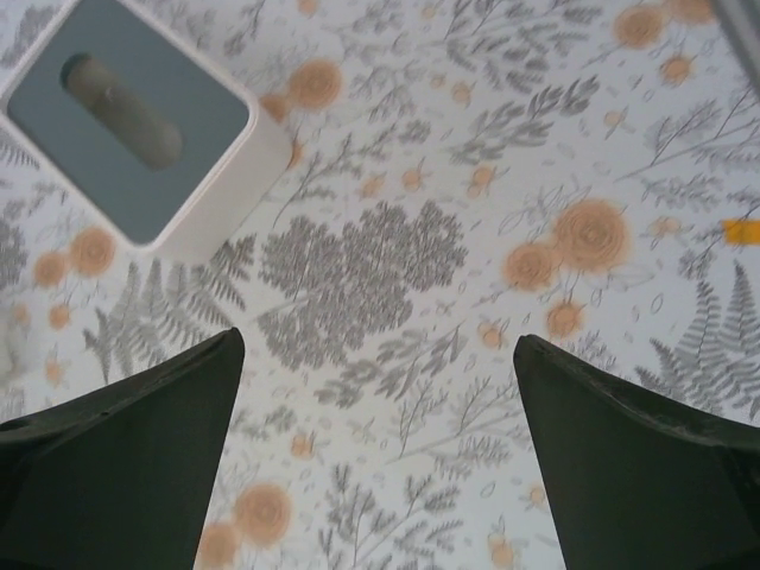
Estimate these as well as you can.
Give the horizontal offset in the image from the fingertips to the white box near (143,131). Roughly is fine.
Answer:
16 cm to the left, roughly.
